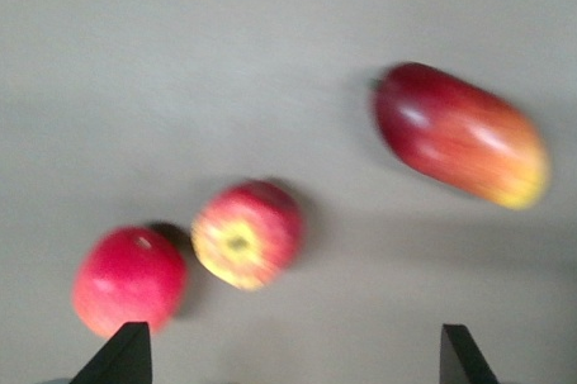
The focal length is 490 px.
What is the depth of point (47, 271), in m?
0.409
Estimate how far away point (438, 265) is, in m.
0.357
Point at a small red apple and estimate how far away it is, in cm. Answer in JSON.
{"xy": [132, 278], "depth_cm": 32.6}
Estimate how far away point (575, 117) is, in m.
0.330
